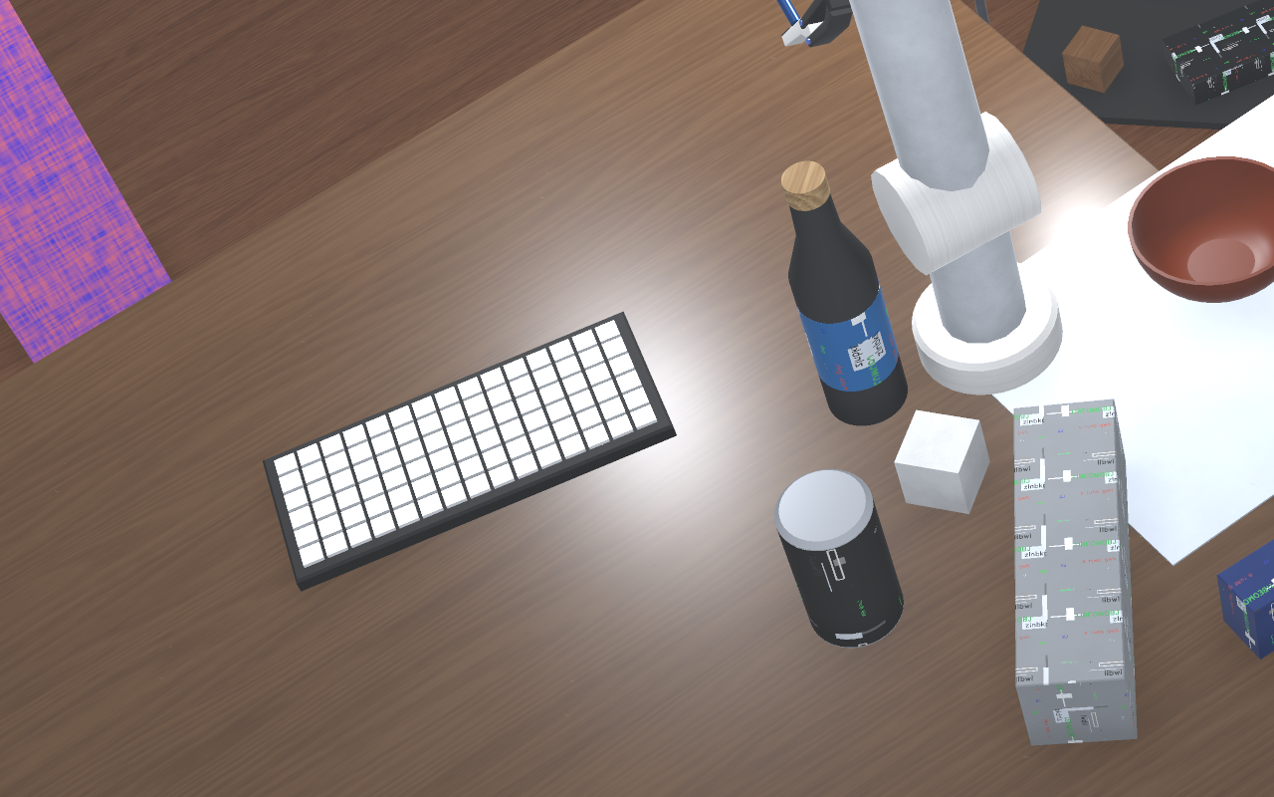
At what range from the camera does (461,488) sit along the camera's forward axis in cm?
195.0

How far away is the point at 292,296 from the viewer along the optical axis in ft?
7.060

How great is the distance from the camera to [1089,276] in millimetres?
1946

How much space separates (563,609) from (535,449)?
140 mm

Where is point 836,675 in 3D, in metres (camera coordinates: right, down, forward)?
(0.135, 0.188, 1.781)

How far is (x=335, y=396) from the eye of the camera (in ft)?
6.783

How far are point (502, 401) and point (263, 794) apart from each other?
1.156 feet

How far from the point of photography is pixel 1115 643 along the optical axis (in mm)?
1655

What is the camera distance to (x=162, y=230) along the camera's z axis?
11.302 feet

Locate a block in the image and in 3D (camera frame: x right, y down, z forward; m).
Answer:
[942, 461], at (0.210, 0.044, 1.813)

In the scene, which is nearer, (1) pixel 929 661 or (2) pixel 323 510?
(1) pixel 929 661

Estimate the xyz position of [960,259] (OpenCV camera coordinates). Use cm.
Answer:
(22.4, -9.6, 181.9)

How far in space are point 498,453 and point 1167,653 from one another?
525 millimetres

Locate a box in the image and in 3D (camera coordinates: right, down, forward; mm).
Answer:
[1073, 575], at (281, 114, 1695)

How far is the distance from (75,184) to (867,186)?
4.549ft

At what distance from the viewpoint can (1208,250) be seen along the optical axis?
1.927 meters

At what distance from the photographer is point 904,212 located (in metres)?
1.783
